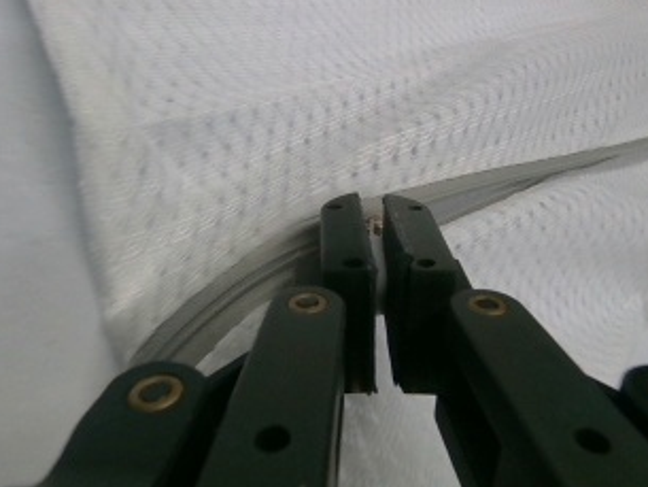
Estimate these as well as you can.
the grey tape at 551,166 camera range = 18 cm
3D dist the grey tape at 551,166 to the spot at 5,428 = 19 cm
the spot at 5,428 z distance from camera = 9 cm
